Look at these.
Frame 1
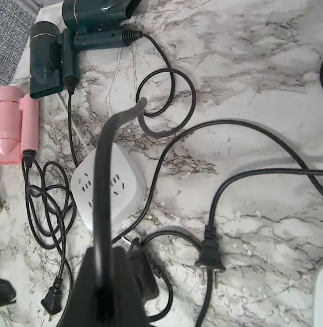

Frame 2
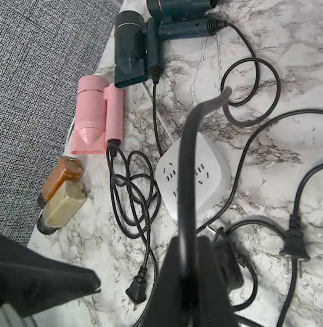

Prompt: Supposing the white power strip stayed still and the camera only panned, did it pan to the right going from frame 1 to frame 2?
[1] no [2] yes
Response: 1

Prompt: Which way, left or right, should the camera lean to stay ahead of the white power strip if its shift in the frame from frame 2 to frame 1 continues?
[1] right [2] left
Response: 2

